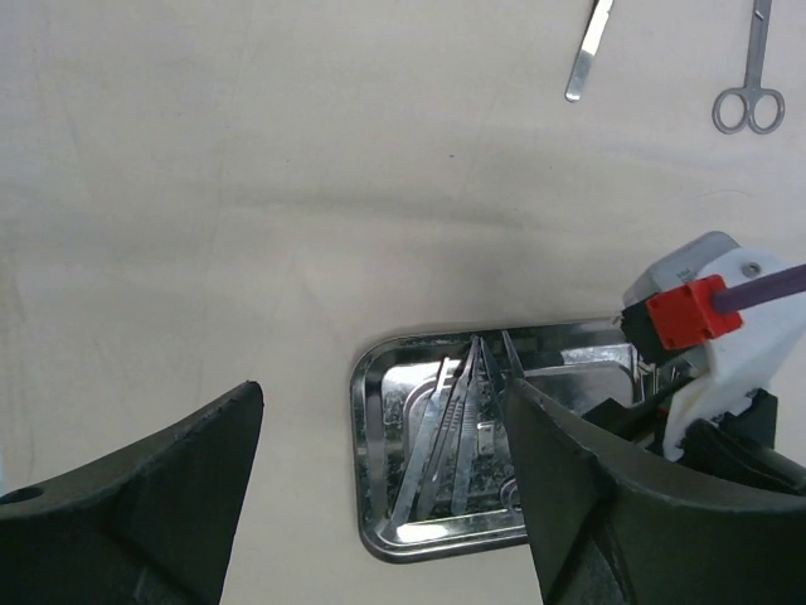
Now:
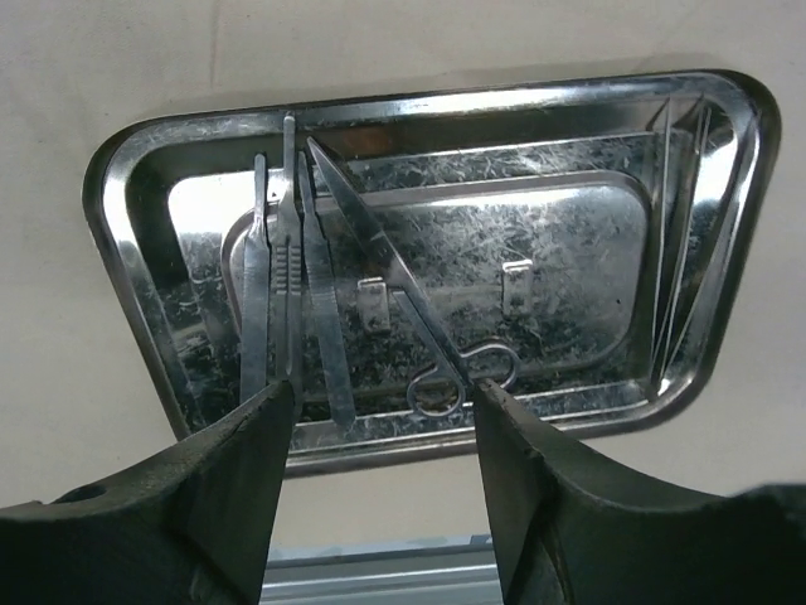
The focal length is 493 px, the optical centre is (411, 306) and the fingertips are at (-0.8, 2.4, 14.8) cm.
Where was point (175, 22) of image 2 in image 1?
[409, 290]
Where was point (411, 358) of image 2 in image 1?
[503, 472]
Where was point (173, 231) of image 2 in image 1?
[380, 394]
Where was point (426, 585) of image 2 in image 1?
out of view
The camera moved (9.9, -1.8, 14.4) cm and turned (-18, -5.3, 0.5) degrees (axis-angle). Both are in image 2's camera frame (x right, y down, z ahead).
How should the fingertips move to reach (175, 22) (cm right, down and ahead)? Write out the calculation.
In image 1: (409, 290)
Lens distortion: small
Without the rotation = (409, 290) rotated by (18, 5.3, -0.5) degrees = (456, 127)
Shift in x = 456 - 175 = 281 px
Pixels from centre = 456 - 411 = 45 px
Depth = (focal length * move right - pixels from centre * move ahead) / shift = (493 * 9.9 - 45 * 14.4) / 281 = (4880.7 - 648) / 281 = 4232.7 / 281 = 15.1 cm
Right of the camera = (x - centre x) * depth / focal length = (175 - 411) * 15.1 / 493 = -7.2 cm
Down from the camera = (y - centre y) * depth / focal length = (22 - 306) * 15.1 / 493 = -8.7 cm
Offset = (right, down, depth) - fingertips = (-7.2, -8.7, 15.1) - (-0.8, 2.4, 14.8) = (-6.4, -11.1, 0.3) cm
Between the fingers? no
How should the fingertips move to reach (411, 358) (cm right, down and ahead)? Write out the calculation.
In image 1: (503, 472)
Lens distortion: small
Without the rotation = (503, 472) rotated by (18, 5.3, -0.5) degrees = (546, 312)
Shift in x = 546 - 411 = 135 px
Pixels from centre = 546 - 411 = 135 px
Depth = (focal length * move right - pixels from centre * move ahead) / shift = (493 * 9.9 - 135 * 14.4) / 135 = (4880.7 - 1944) / 135 = 2936.7 / 135 = 21.8 cm
Right of the camera = (x - centre x) * depth / focal length = (411 - 411) * 21.8 / 493 = 0.0 cm
Down from the camera = (y - centre y) * depth / focal length = (358 - 306) * 21.8 / 493 = 2.3 cm
Offset = (right, down, depth) - fingertips = (0.0, 2.3, 21.8) - (-0.8, 2.4, 14.8) = (0.8, -0.1, 7.0) cm
Between the fingers? no
